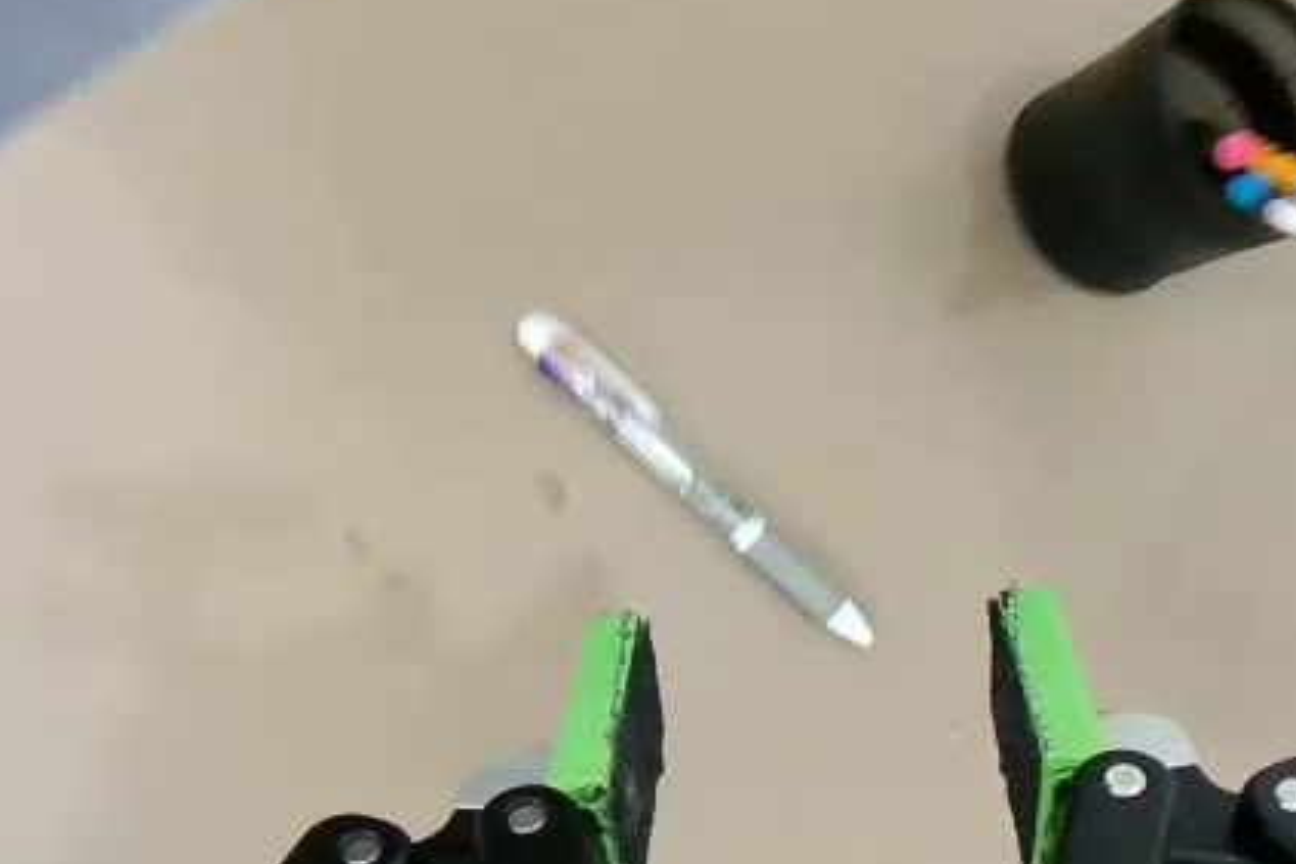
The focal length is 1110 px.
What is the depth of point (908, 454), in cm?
35.3
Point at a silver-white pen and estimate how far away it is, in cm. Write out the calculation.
Pixel: (690, 479)
Edges: (522, 317), (873, 641)
Size in the image = sqrt((873 - 522)^2 + (641 - 317)^2) = 478 px
Actual size ≈ 14.4 cm
Distance from the camera = focal length * actual size / size in the image = 1110 * 14.4 / 478 = 33.4 cm
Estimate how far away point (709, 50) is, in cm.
35.1
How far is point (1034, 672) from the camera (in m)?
0.124
